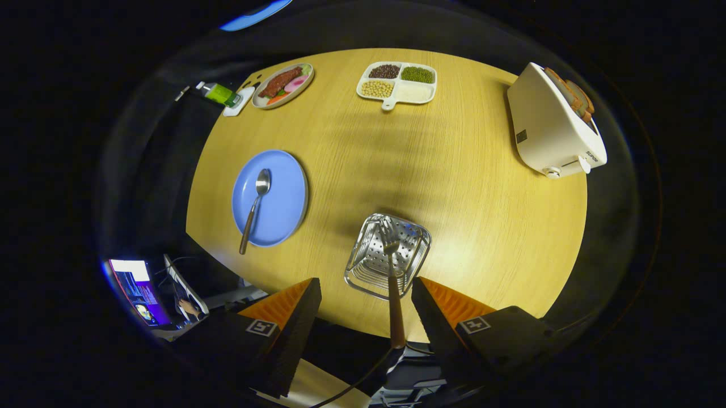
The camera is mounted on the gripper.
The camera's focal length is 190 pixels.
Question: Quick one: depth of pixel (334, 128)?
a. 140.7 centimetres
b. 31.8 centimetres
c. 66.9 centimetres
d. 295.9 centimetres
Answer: b

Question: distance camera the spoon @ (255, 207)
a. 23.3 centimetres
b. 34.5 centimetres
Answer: b

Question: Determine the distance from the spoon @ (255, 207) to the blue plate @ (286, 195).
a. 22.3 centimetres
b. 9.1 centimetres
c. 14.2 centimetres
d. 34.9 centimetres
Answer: b

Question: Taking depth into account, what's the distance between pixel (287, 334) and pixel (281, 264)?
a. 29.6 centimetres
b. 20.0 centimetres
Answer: a

